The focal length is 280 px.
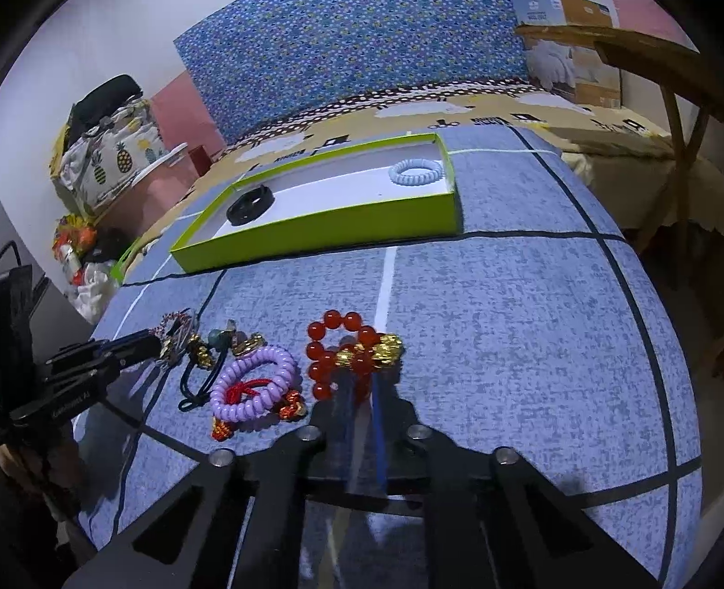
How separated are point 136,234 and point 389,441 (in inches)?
54.22

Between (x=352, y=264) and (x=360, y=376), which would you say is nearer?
(x=360, y=376)

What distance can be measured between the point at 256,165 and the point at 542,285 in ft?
2.790

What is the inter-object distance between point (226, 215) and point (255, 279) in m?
0.150

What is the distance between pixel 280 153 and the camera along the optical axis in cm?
77.4

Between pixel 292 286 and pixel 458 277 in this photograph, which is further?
pixel 292 286

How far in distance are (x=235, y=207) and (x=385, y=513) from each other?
340 mm

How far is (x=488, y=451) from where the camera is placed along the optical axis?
3.67 inches

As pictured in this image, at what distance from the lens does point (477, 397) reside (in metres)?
0.111

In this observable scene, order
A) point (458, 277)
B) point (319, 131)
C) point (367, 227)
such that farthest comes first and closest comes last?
point (319, 131)
point (367, 227)
point (458, 277)

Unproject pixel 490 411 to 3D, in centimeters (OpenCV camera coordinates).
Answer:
(5.5, 4.9, 10.5)

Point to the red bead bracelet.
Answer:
(335, 352)

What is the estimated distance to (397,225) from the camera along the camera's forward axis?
0.189 meters

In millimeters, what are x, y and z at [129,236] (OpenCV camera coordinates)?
(-1046, -273, 939)

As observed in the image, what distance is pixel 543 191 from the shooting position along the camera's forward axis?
0.198 meters

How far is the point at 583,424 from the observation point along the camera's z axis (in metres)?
0.084

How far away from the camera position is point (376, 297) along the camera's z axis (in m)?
0.168

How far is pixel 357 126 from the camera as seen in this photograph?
78.0cm
